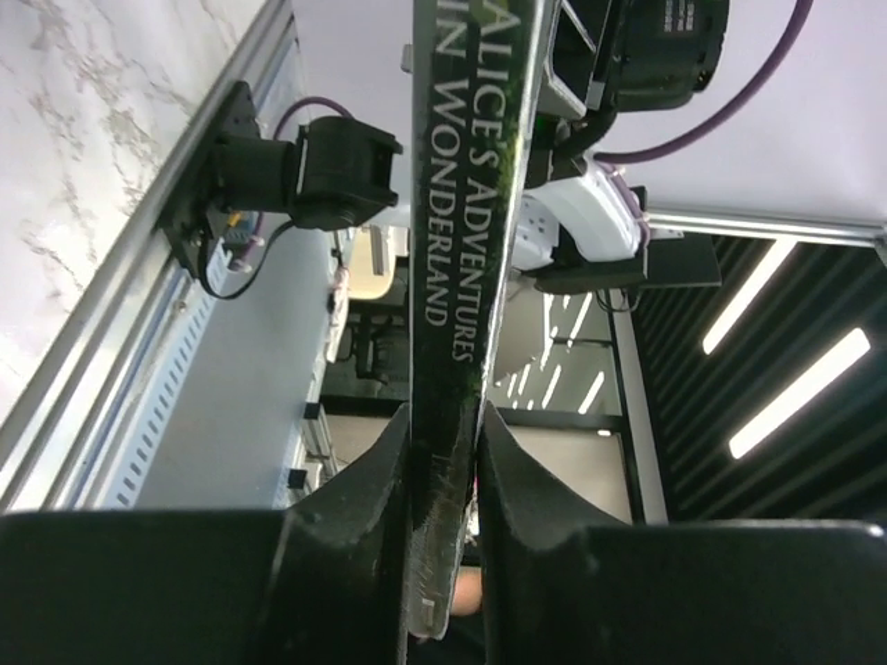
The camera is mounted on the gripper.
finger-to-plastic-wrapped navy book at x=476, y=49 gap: 100 mm
